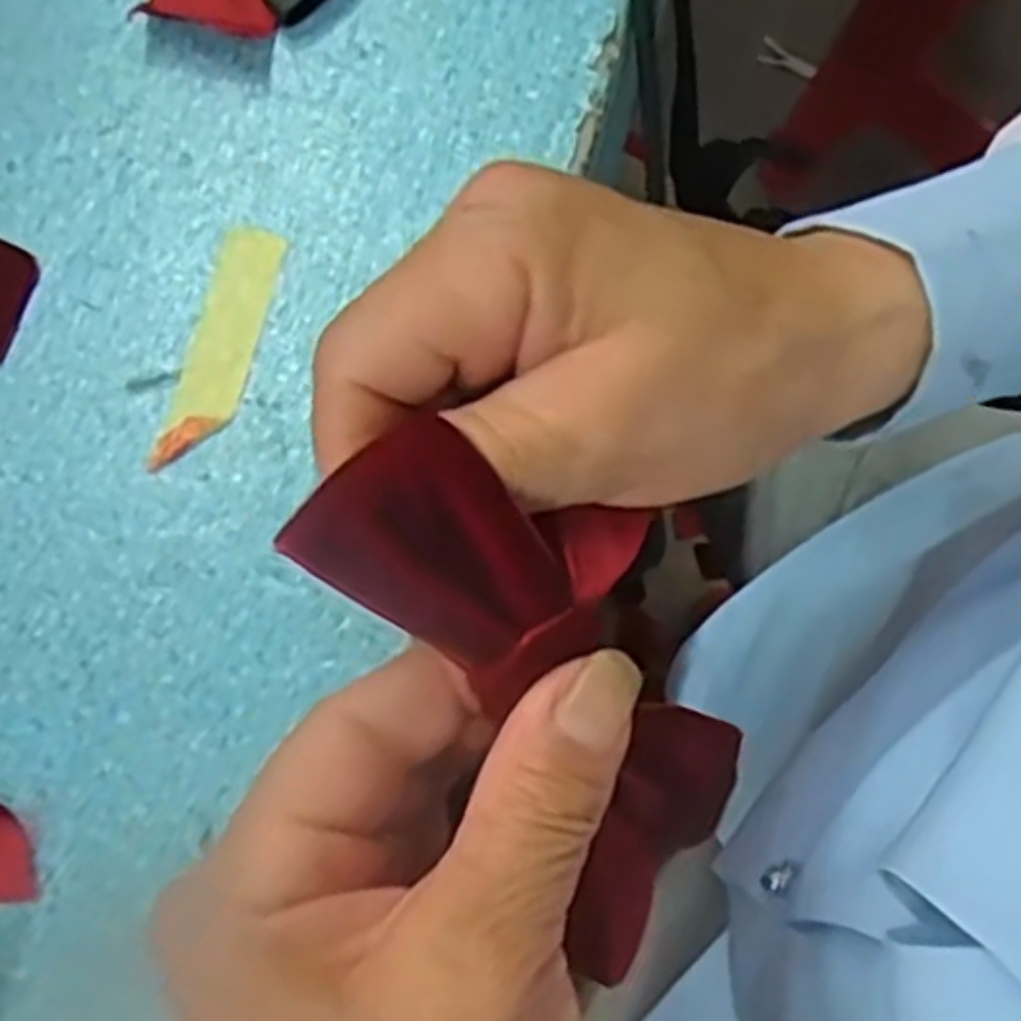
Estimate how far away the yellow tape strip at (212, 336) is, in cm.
30.2
